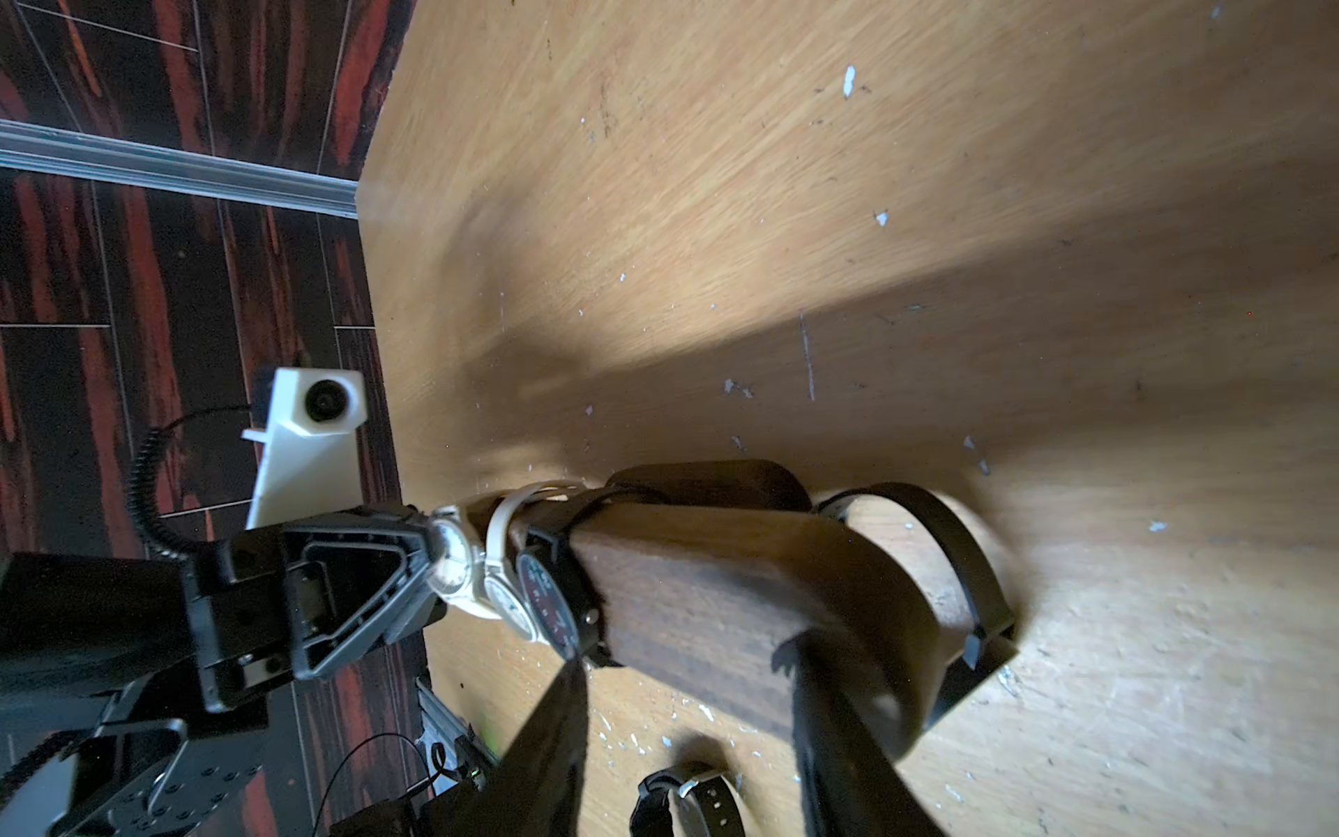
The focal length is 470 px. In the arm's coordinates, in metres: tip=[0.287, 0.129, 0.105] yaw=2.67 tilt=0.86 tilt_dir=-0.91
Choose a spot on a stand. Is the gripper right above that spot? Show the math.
Stand: pixel (725, 593)
Going straight down, the gripper lands at: (727, 651)
Offset right in the picture ≈ 0.001 m
Offset up in the picture ≈ 0.014 m
Picture right, in the arm's axes = (cos(yaw), sin(yaw)) = (cos(2.67), sin(2.67)) = (-0.891, 0.454)
Picture up, in the arm's axes = (-sin(yaw), cos(yaw)) = (-0.454, -0.891)
Move = offset right * picture right + offset up * picture up = 0.001 * (-0.891, 0.454) + 0.014 * (-0.454, -0.891) = (-0.007, -0.012) m
New position = tip + move = (0.287, 0.129) + (-0.007, -0.012) = (0.280, 0.117) m
Distance to move = sqrt((-0.007)^2 + (-0.012)^2) = 0.014 m
Lined up (within 0.02 m)? 0.014 < 0.02, so yes
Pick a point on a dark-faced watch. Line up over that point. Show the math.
Dark-faced watch: pixel (553, 609)
Going straight down, the gripper lands at: (727, 651)
Offset right in the picture ≈ -0.065 m
Offset up in the picture ≈ -0.014 m (as if seen from straight overhead; perspective puts the point's pixel above the landing spot)
Picture right, in the arm's axes = (cos(yaw), sin(yaw)) = (cos(2.67), sin(2.67)) = (-0.891, 0.454)
Picture up, in the arm's axes = (-sin(yaw), cos(yaw)) = (-0.454, -0.891)
Move = offset right * picture right + offset up * picture up = -0.065 * (-0.891, 0.454) + (-0.014) * (-0.454, -0.891) = (0.064, -0.017) m
New position = tip + move = (0.287, 0.129) + (0.064, -0.017) = (0.351, 0.112) m
Distance to move = sqrt(0.064^2 + (-0.017)^2) = 0.066 m
Lined up to begin with (within 0.02 m)? 0.066 >= 0.02, so no
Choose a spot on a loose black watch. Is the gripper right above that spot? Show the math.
Loose black watch: pixel (687, 803)
Going straight down, the gripper lands at: (727, 651)
Offset right in the picture ≈ -0.082 m
Offset up in the picture ≈ -0.145 m
Picture right, in the arm's axes = (cos(yaw), sin(yaw)) = (cos(2.67), sin(2.67)) = (-0.891, 0.454)
Picture up, in the arm's axes = (-sin(yaw), cos(yaw)) = (-0.454, -0.891)
Move = offset right * picture right + offset up * picture up = -0.082 * (-0.891, 0.454) + (-0.145) * (-0.454, -0.891) = (0.139, 0.092) m
New position = tip + move = (0.287, 0.129) + (0.139, 0.092) = (0.426, 0.221) m
Distance to move = sqrt(0.139^2 + 0.092^2) = 0.167 m
Lined up (within 0.02 m)? 0.167 >= 0.02, so no
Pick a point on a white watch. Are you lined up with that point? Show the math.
White watch: pixel (452, 562)
Going straight down, the gripper lands at: (727, 651)
Offset right in the picture ≈ -0.141 m
Offset up in the picture ≈ -0.023 m (as if seen from straight overhead; perspective puts the point's pixel above the landing spot)
Picture right, in the arm's axes = (cos(yaw), sin(yaw)) = (cos(2.67), sin(2.67)) = (-0.891, 0.454)
Picture up, in the arm's axes = (-sin(yaw), cos(yaw)) = (-0.454, -0.891)
Move = offset right * picture right + offset up * picture up = -0.141 * (-0.891, 0.454) + (-0.023) * (-0.454, -0.891) = (0.136, -0.044) m
New position = tip + move = (0.287, 0.129) + (0.136, -0.044) = (0.423, 0.085) m
Distance to move = sqrt(0.136^2 + (-0.044)^2) = 0.143 m
Lined up (within 0.02 m)? 0.143 >= 0.02, so no
